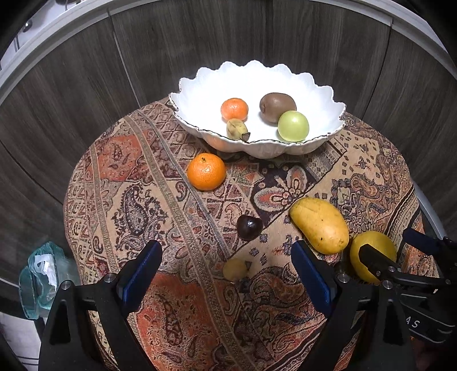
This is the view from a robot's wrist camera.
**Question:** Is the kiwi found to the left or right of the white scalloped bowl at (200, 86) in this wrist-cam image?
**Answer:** right

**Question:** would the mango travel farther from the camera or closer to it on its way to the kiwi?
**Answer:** farther

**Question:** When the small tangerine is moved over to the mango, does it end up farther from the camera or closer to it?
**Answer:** closer

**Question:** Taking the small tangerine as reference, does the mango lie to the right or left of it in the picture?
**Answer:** right

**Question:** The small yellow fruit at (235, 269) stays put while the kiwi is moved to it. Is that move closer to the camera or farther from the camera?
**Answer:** closer

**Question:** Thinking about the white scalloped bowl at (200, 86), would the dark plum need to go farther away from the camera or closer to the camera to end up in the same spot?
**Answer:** farther

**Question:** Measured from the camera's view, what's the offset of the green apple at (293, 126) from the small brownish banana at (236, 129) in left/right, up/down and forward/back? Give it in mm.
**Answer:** right: 84 millimeters, then up: 21 millimeters, then forward: 30 millimeters

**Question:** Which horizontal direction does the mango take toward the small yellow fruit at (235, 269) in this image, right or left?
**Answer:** left

